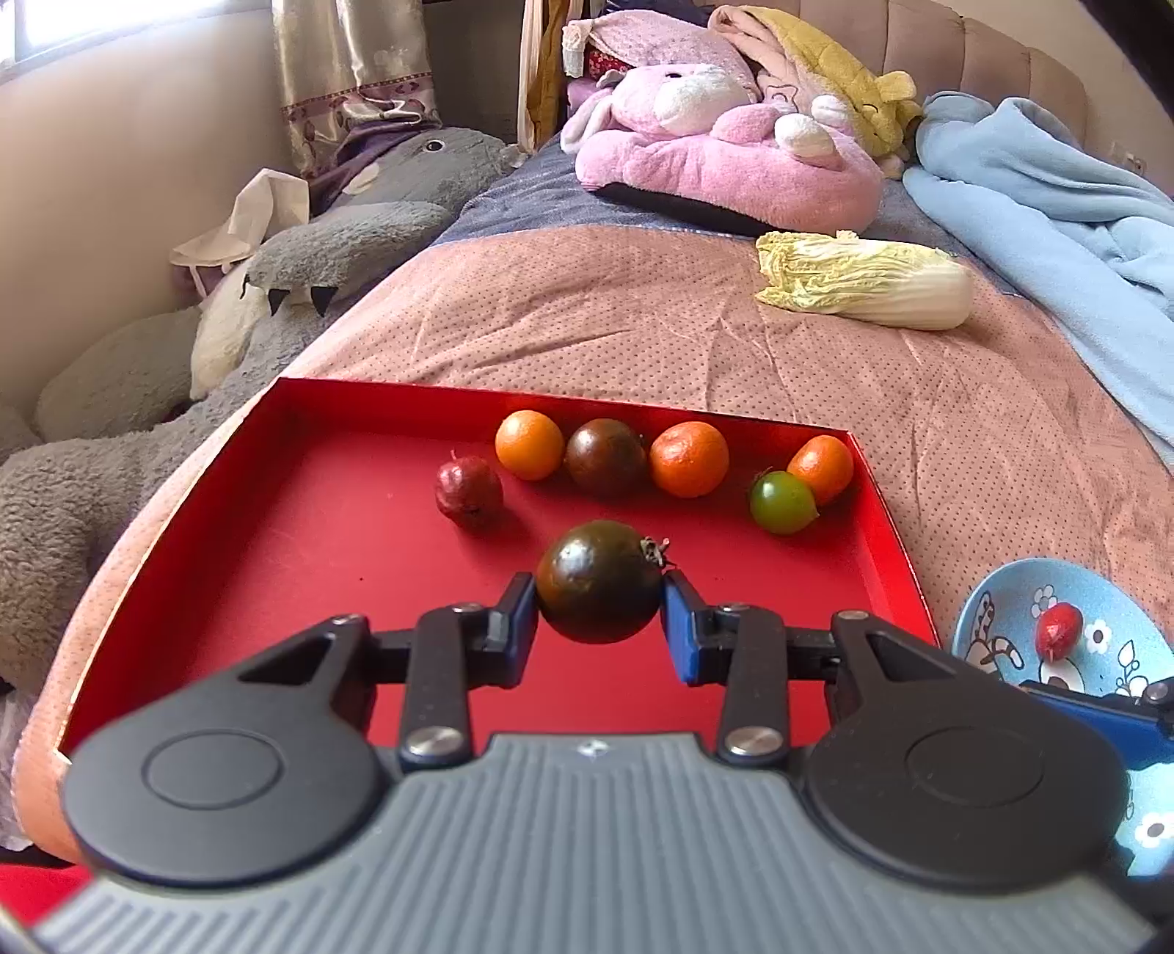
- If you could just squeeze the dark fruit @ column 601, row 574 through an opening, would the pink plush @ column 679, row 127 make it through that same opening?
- No
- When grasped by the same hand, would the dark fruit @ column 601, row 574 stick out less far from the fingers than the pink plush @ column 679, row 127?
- Yes
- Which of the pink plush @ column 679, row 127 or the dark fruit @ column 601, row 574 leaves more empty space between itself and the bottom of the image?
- The pink plush
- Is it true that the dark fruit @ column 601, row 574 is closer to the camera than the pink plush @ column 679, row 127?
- Yes
